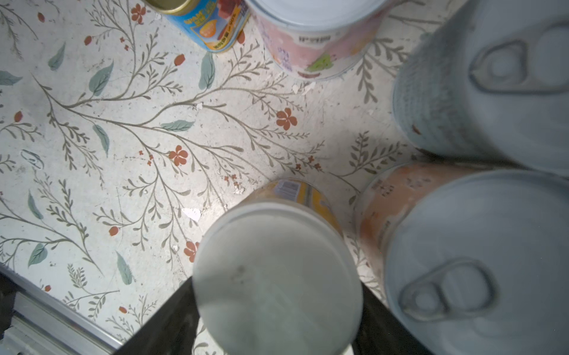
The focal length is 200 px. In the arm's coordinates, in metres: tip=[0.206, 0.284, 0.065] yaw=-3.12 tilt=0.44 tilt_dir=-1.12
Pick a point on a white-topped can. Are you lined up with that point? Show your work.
White-topped can: pixel (319, 35)
Spot straight below the gripper: (271, 286)
Error right in the image ≈ 0.020 m
Error up in the image ≈ 0.102 m
Image right, in the arm's axes = (cos(yaw), sin(yaw)) = (cos(-3.12), sin(-3.12)) = (-1.000, -0.022)
Image up, in the arm's axes = (-sin(yaw), cos(yaw)) = (0.022, -1.000)
Move = error right · image right + error up · image up = 0.020 · (-1.000, -0.022) + 0.102 · (0.022, -1.000) = (-0.018, -0.102) m
Target = tip + move = (0.206, 0.284) + (-0.018, -0.102) = (0.188, 0.182) m
Length of the move = √((-0.018)² + (-0.102)²) = 0.104 m
Lined up (within 0.02 m)? 0.104 ≥ 0.02, so no
